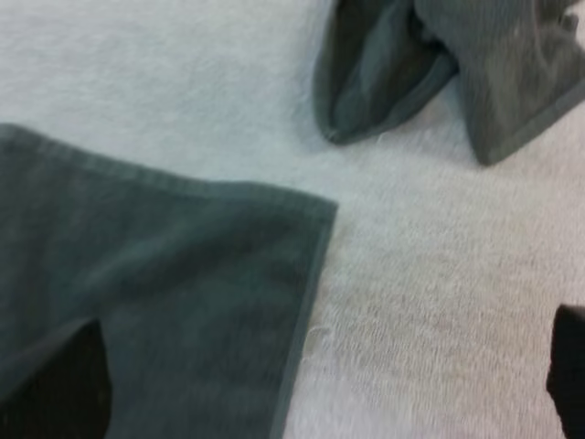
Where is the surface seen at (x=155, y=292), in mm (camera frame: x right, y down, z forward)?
(-98, 44, 381)

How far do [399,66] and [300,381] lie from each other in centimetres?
23.2

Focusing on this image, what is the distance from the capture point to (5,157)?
0.412m

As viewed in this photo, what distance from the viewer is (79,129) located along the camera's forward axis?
1.369ft

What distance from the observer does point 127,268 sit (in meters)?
0.386

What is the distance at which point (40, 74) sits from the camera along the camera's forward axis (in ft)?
1.414

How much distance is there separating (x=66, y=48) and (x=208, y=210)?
17.7 centimetres

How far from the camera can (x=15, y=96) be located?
0.426 m

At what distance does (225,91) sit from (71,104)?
116 mm

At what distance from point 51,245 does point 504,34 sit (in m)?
0.338

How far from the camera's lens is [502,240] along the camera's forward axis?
0.388 meters

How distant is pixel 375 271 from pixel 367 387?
0.077m

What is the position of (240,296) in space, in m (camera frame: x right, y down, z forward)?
(-0.040, 0.047, 0.379)

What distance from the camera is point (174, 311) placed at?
1.238 feet

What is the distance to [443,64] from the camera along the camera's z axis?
40.6 centimetres

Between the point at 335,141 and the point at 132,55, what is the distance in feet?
0.570

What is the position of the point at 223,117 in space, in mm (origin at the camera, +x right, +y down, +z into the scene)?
(-57, -83, 419)

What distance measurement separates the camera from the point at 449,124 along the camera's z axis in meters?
0.414
